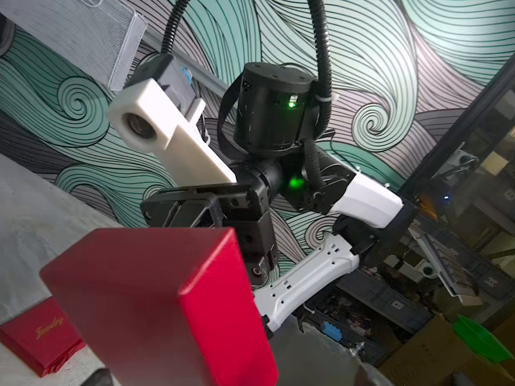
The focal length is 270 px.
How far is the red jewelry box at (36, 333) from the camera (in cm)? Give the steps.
Actual size ≈ 9.3 cm
Opposite edges: (22, 314), (61, 366)
Size in pixels = √((61 - 22)² + (366 - 314)²) = 65 px
Distance = focal length × actual size / size in pixels = 270 × 9.3 / 65 = 38.6 cm
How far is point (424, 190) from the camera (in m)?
0.660
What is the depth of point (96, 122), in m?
0.693
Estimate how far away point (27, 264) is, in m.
0.481
